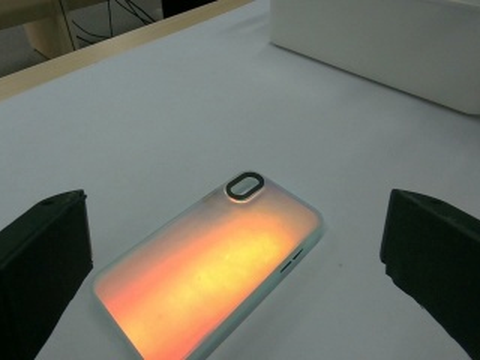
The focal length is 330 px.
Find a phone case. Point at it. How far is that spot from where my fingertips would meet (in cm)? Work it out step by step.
Where the fingertips would meet: at (237, 201), depth ≈ 11.4 cm
Phone case: at (212, 266), depth ≈ 20.4 cm
Forward = object depth - fingertip depth = 20.4 - 11.4 = 9.0 cm
Right of the fingertips ≈ -0.8 cm
Down from the fingertips ≈ 4.6 cm
Straight-line distance = sqrt(forward^2 + right^2 + down^2) = sqrt(9.0^2 + (-0.8)^2 + 4.6^2) = 10.1 cm
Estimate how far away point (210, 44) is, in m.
0.445
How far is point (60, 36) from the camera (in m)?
1.604
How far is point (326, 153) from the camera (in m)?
0.285
